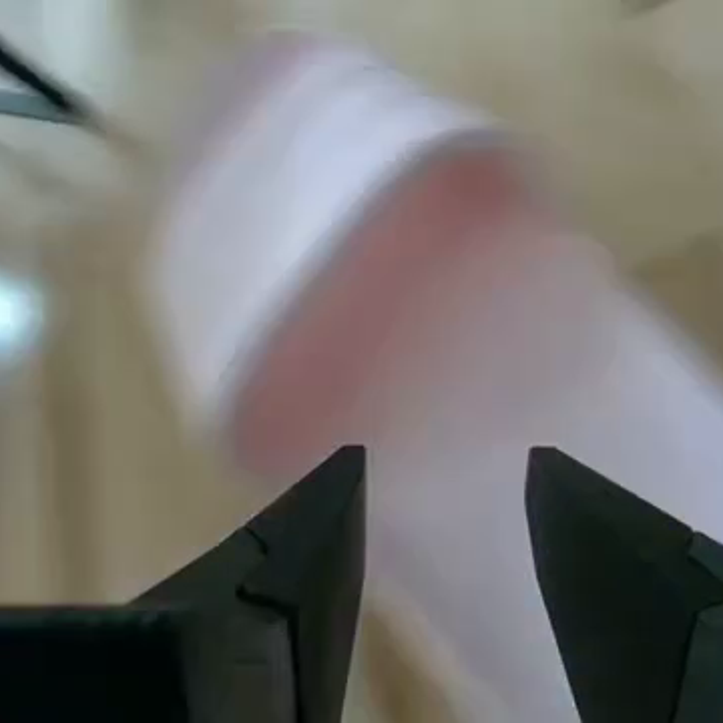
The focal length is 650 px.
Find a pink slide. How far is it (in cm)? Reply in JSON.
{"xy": [392, 314], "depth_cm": 19.6}
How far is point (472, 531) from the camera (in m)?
0.17
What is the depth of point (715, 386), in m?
0.16
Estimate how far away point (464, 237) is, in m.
0.19
